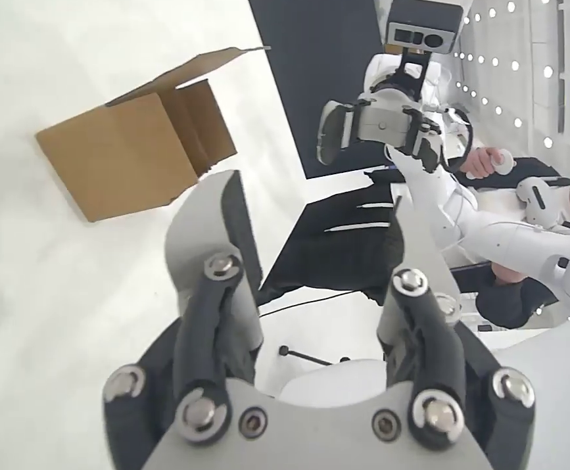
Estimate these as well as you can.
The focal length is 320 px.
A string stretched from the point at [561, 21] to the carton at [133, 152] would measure 8.914 m.
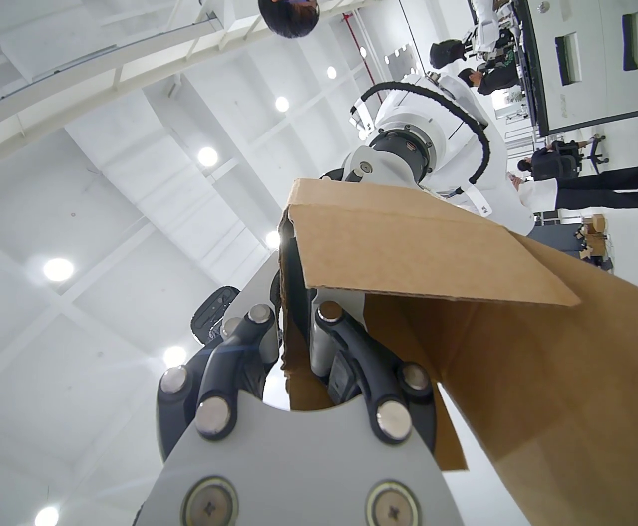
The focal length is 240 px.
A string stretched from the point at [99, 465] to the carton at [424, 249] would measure 5.349 m.
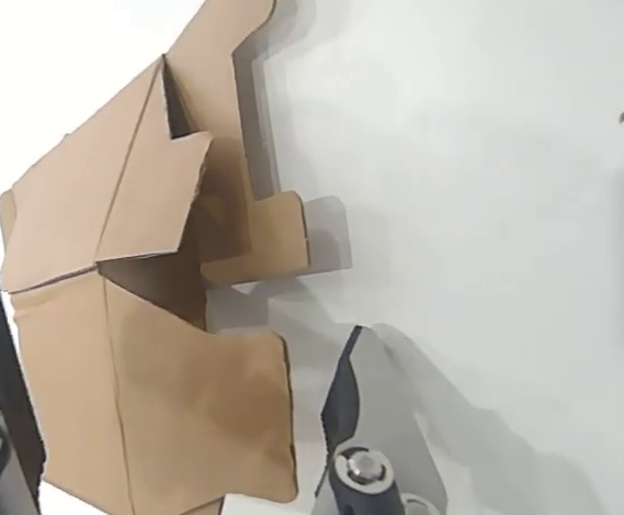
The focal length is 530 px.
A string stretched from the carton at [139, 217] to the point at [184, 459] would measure 0.066 m.
